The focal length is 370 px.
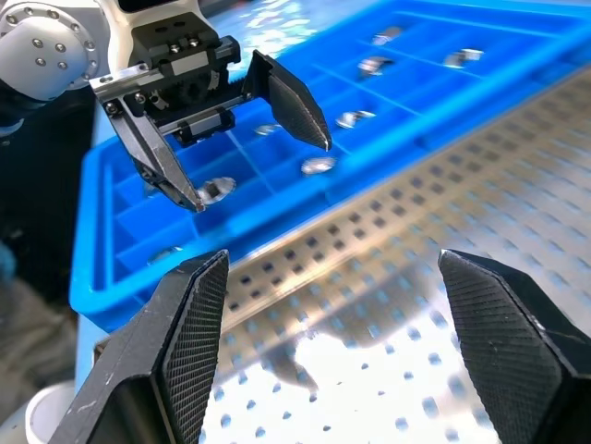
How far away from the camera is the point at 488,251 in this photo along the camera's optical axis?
0.189 meters

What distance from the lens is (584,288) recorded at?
0.529 feet

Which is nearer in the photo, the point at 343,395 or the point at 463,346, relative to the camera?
the point at 463,346

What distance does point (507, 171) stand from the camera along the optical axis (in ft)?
0.716

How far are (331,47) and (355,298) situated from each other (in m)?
0.272

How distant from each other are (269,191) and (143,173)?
0.104 meters

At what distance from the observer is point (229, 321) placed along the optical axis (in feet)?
0.677

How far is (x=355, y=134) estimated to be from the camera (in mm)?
264

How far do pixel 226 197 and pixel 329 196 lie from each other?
0.080m

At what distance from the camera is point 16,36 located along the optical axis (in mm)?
204

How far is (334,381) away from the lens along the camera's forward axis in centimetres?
16.9

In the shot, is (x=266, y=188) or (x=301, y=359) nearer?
(x=301, y=359)

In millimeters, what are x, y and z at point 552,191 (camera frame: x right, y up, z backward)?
(149, 18, -202)

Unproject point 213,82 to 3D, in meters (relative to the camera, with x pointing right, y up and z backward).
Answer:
(-0.039, 0.073, -0.188)

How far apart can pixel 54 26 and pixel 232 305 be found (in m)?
0.192

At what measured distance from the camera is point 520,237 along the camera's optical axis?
18.9cm

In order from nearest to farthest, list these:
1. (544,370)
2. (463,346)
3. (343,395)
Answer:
(544,370) < (463,346) < (343,395)

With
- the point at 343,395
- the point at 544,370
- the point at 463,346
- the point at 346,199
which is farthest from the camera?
the point at 346,199

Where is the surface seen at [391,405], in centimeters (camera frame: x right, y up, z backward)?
(4.5, -7.8, -15.5)

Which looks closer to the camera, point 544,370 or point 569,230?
point 544,370

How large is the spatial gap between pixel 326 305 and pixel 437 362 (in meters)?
0.060

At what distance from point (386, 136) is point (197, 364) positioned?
0.178m

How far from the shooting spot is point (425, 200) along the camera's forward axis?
8.68 inches
